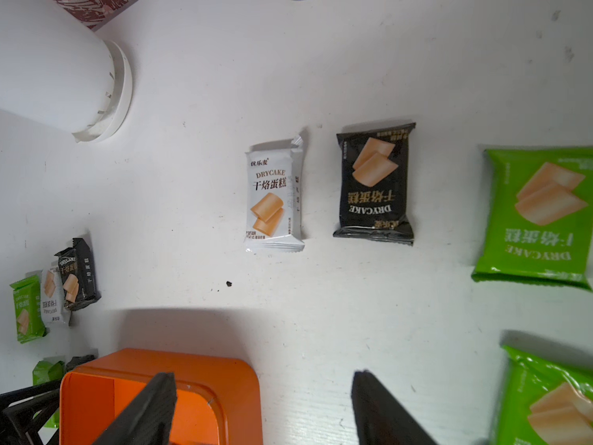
**If you covered the right half of this photo with your hand, would most of the green cookie packet at (x=30, y=327) still be visible?**
Yes

**Sorting the green cookie packet at (x=30, y=327) and the black packet at (x=374, y=205) by pixel x in descending order, which comes first, the green cookie packet at (x=30, y=327) or the black packet at (x=374, y=205)?**
The black packet

**If I tell someone to run a cable straight from the camera to one object, which needs less cable, the green cookie packet at (x=30, y=327) or the black packet at (x=374, y=205)?**
The black packet

